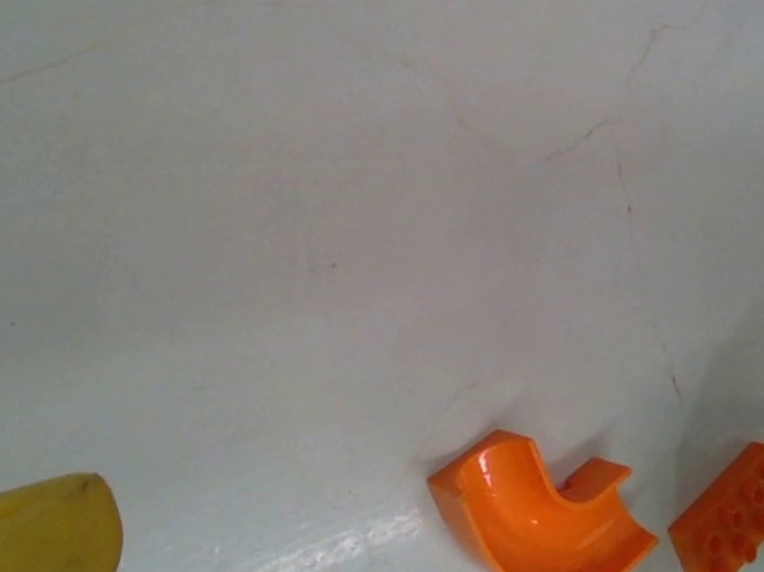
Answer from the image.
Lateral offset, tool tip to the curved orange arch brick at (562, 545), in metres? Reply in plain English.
Compared with the fingertips, the curved orange arch brick at (562, 545) sits off to the side by 0.038 metres to the right.
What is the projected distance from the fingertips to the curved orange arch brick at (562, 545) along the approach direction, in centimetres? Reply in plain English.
Looking down the gripper's axis, the fingertips are behind the curved orange arch brick at (562, 545) by 9.2 centimetres.
